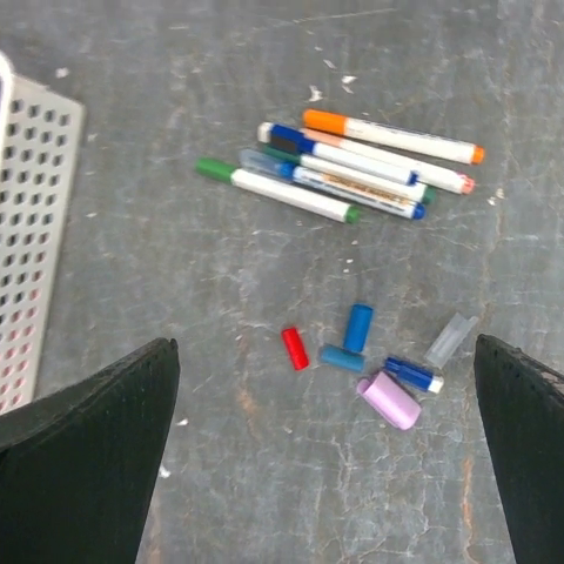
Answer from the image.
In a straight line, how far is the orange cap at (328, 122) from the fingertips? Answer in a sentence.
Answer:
That's about 233 mm.
